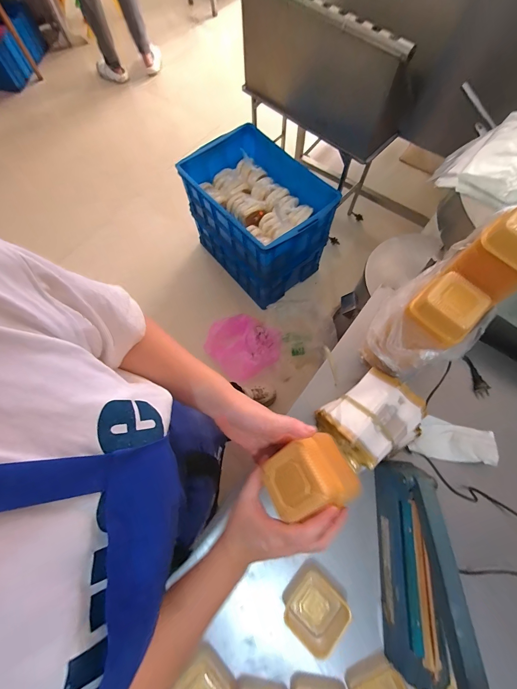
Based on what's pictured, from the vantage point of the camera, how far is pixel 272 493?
0.356 meters

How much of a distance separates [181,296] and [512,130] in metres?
1.625

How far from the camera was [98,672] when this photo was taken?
0.604ft

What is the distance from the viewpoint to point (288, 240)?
45.00 inches

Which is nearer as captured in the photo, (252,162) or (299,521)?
(299,521)

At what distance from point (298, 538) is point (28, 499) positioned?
0.887 feet

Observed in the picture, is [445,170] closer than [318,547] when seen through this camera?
No

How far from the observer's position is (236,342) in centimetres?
141.3

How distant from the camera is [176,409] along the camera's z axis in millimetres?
468

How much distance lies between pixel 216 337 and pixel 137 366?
105.1 cm

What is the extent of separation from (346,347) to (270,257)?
668mm

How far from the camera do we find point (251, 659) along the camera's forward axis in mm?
480

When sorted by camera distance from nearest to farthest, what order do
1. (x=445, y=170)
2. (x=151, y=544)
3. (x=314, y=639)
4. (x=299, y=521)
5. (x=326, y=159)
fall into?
(x=151, y=544) → (x=299, y=521) → (x=314, y=639) → (x=445, y=170) → (x=326, y=159)

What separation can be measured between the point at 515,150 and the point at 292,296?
104.6 centimetres

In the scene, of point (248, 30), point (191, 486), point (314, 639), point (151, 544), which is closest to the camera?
point (151, 544)

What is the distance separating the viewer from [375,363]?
23.64 inches

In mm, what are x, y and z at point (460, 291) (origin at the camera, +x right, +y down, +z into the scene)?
(291, -77, 418)

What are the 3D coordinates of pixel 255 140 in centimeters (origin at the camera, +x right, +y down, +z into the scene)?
(-1.3, -94.7, 134.9)

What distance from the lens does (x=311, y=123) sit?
5.091 feet

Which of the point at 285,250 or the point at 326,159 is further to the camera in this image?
the point at 326,159

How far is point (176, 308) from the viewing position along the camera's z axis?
1.896 metres

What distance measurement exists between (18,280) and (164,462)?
0.178 meters

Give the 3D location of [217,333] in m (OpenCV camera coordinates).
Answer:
(-0.202, -0.055, 1.430)
